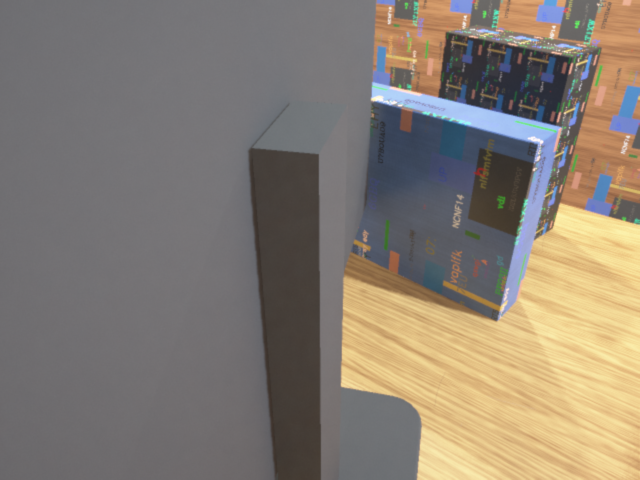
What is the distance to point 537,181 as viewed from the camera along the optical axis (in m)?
0.461

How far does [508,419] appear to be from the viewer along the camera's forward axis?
16.97 inches

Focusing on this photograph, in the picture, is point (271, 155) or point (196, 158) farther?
point (271, 155)

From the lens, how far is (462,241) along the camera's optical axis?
0.518 metres

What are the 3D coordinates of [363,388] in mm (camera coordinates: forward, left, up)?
(459, -38, -128)

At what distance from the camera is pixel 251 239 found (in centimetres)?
20.9

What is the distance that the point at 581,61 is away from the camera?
1.773 ft

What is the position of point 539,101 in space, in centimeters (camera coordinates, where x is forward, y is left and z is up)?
(56.7, -23.4, 14.8)

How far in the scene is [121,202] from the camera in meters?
0.118

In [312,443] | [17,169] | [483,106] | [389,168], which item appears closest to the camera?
[17,169]

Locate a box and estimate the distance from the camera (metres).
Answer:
(454,196), 0.502 metres

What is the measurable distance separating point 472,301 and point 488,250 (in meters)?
0.065

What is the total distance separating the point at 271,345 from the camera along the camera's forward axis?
24.5 centimetres

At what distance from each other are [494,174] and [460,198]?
0.144 feet

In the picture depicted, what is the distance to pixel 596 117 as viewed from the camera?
0.976 meters

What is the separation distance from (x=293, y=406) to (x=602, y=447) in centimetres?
28.2

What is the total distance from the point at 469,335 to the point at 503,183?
0.496 feet

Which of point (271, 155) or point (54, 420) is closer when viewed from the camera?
point (54, 420)
